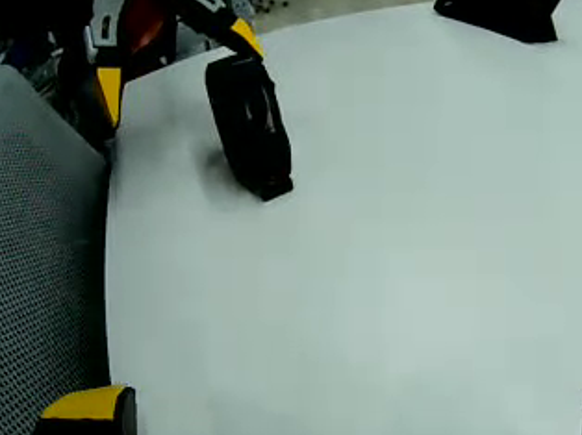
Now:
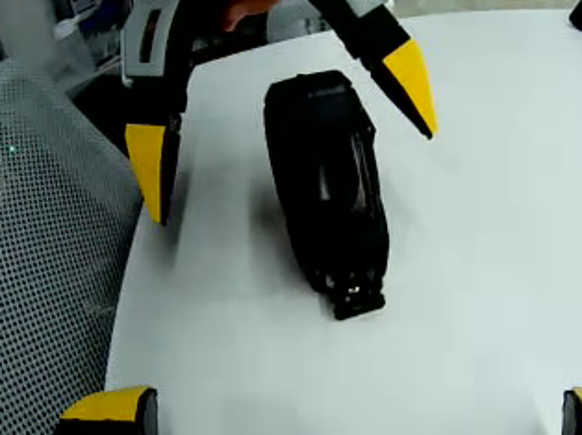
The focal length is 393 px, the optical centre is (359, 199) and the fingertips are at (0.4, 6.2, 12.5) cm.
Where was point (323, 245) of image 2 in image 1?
[253, 155]
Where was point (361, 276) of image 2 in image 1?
[278, 174]
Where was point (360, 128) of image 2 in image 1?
[265, 82]
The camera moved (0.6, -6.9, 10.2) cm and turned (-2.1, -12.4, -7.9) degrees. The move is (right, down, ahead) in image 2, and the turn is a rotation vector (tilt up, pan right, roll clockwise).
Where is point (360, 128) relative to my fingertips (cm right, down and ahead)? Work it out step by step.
Match in image 1: (265, 82)
Lens distortion: too large to triangulate
Estimated depth: about 16.3 cm
Right of the camera = (x - centre x) * depth / focal length = (360 - 359) * 16.3 / 393 = 0.0 cm
Down from the camera = (y - centre y) * depth / focal length = (128 - 199) * 16.3 / 393 = -2.9 cm
Offset = (right, down, depth) - fingertips = (0.0, -2.9, 16.3) - (0.4, 6.2, 12.5) = (-0.4, -9.1, 3.8) cm
Between the fingers? no
